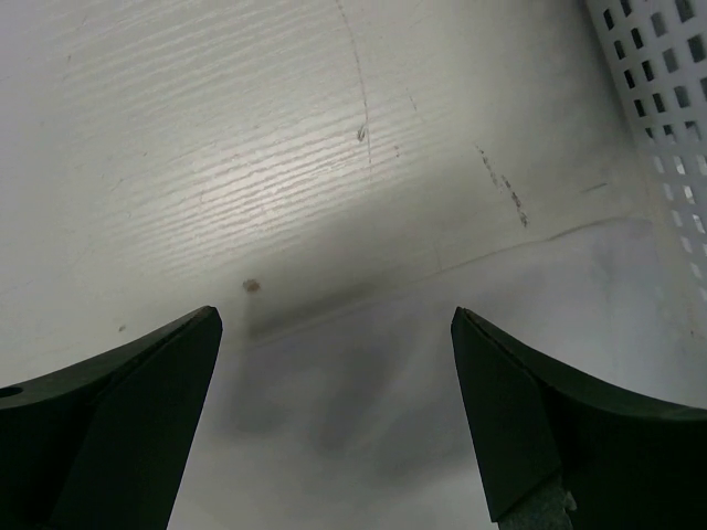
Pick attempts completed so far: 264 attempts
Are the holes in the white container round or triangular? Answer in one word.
Square
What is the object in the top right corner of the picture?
A white perforated plastic basket
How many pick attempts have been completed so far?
264 attempts
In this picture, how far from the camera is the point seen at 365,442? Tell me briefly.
18.3 centimetres from the camera.
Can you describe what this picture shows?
Two dark gripper fingers reach over a scuffed white surface, with a pale, smooth sheet-like area below and part of a white perforated container at the upper right.
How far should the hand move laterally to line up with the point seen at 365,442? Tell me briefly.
That's 1.1 centimetres right.
